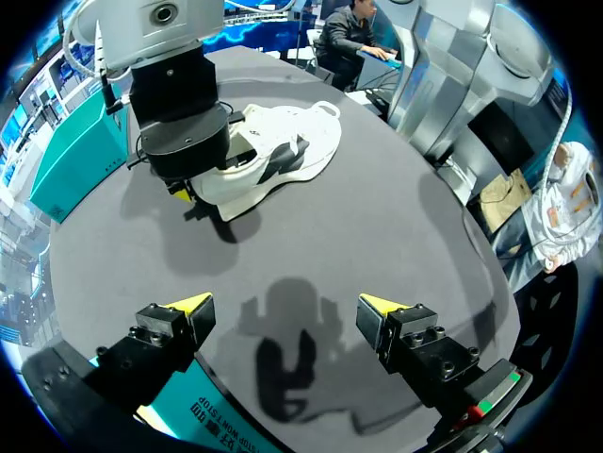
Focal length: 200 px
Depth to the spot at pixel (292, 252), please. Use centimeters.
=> Depth: 28.5 cm.
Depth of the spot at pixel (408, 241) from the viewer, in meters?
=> Around 0.309 m.
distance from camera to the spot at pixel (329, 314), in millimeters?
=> Depth: 252 mm.
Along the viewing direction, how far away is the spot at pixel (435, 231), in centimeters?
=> Looks like 32.3 cm.
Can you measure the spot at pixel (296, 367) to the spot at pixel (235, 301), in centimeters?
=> Somewhere around 12.4 cm.
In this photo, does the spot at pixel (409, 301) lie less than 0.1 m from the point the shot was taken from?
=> nope
